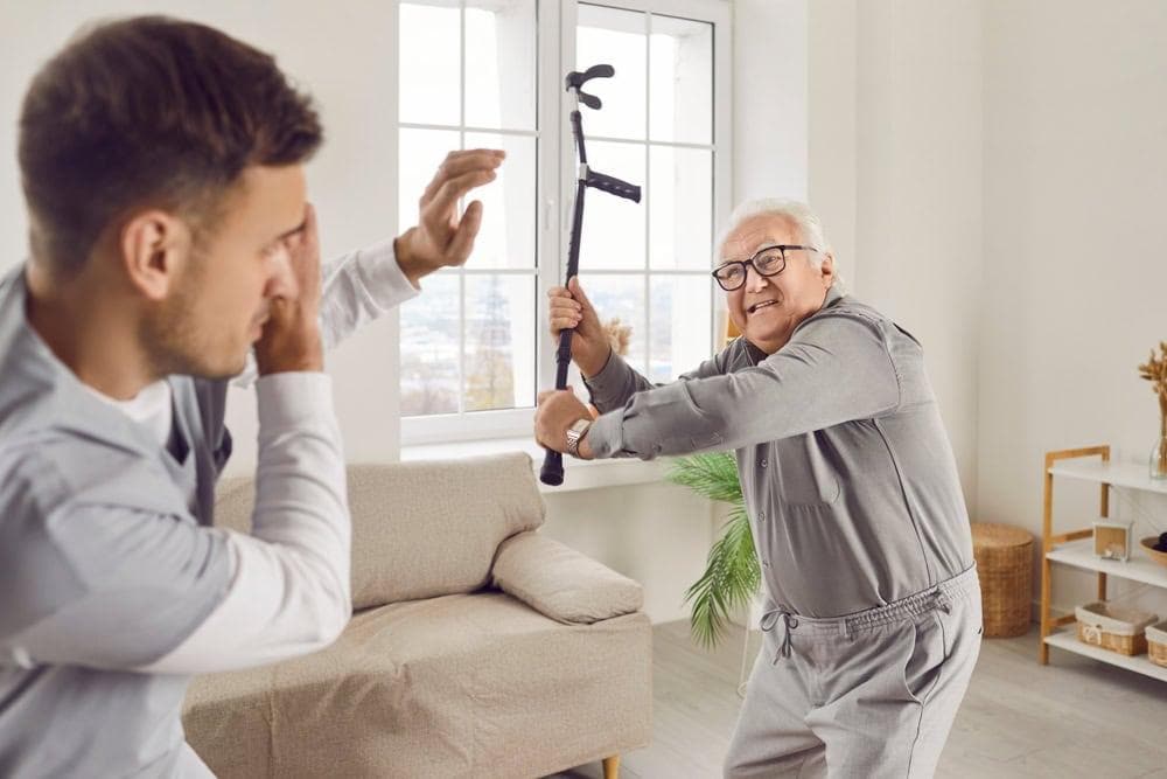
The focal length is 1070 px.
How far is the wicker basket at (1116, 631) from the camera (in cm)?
365.8
